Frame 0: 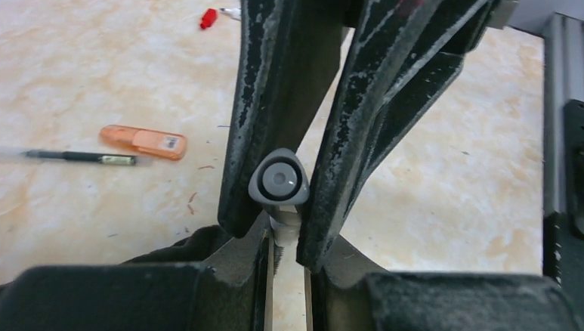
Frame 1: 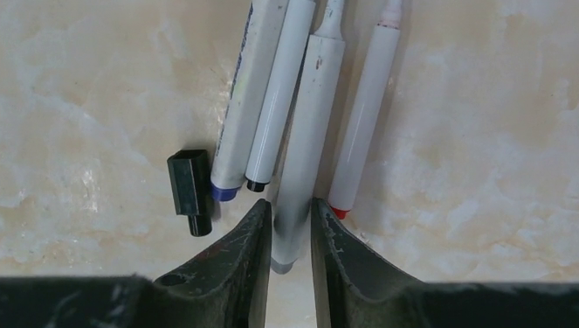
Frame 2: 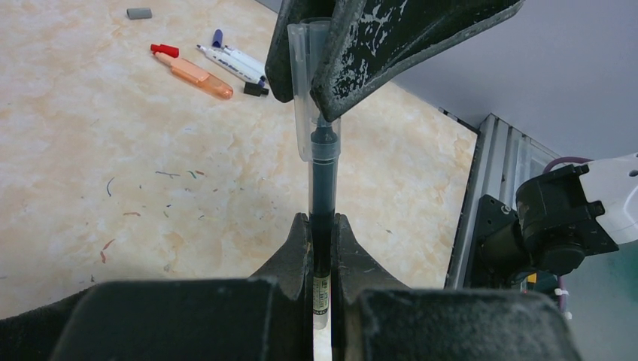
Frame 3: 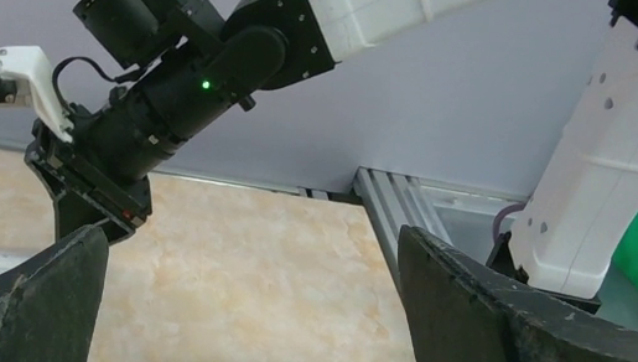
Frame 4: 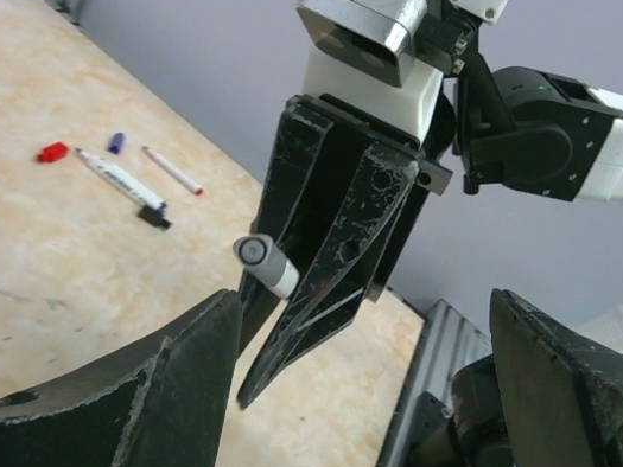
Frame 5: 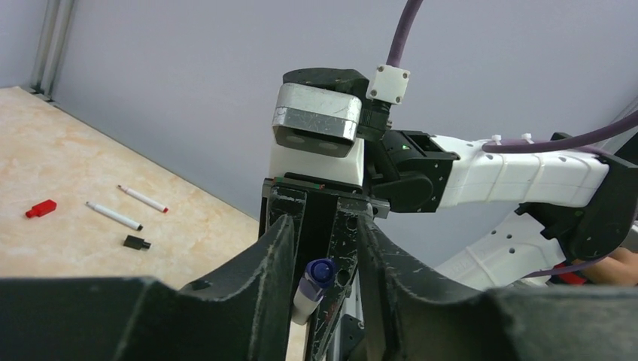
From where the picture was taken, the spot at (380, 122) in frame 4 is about 0.22 m away.
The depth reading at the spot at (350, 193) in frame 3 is 0.78 m.
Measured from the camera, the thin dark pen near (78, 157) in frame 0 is 0.31 m away.
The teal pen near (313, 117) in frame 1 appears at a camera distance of 0.13 m.
